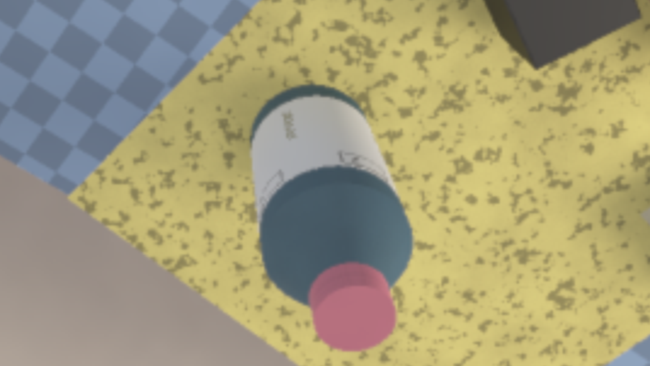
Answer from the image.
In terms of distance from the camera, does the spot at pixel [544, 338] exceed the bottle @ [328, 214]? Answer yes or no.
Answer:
Yes
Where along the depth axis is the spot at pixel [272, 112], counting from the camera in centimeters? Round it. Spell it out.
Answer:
Thirty-seven centimetres
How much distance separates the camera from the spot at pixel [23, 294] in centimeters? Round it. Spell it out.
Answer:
Sixty-four centimetres
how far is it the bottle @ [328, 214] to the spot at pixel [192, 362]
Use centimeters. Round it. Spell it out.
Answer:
Forty-nine centimetres
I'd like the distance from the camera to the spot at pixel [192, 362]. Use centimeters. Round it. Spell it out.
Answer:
Seventy-four centimetres
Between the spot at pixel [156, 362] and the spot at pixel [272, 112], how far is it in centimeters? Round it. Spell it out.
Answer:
Forty-one centimetres
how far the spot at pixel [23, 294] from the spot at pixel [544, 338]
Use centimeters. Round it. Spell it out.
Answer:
Forty-two centimetres
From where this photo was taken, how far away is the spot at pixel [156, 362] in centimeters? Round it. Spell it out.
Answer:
Seventy-one centimetres
